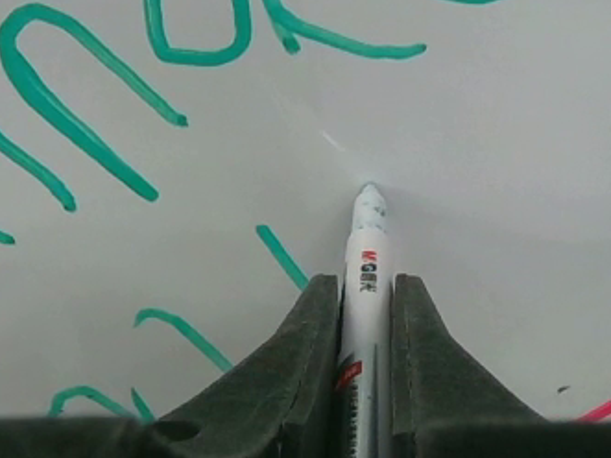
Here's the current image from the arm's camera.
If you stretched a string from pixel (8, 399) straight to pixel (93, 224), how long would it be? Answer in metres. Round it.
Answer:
0.06
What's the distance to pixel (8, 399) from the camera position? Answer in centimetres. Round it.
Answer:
20
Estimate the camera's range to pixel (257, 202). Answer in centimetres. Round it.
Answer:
18
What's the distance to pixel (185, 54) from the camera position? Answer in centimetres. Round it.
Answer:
15
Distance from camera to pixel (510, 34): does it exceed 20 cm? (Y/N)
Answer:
N.
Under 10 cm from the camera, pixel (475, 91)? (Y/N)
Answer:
N.
